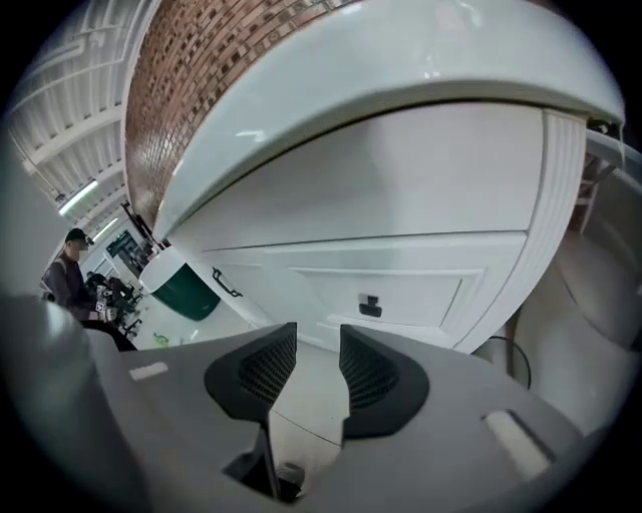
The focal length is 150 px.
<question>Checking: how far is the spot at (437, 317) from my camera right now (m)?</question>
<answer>I'd estimate 0.17 meters.</answer>
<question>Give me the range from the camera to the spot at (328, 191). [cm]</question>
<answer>About 12 centimeters.</answer>
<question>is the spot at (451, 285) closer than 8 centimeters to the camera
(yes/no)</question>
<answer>No.</answer>
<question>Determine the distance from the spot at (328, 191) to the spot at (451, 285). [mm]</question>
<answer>approx 161 millimeters</answer>
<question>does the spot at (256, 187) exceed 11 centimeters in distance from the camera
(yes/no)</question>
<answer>Yes.</answer>
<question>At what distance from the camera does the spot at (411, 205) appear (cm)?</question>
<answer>Approximately 10 centimeters.</answer>
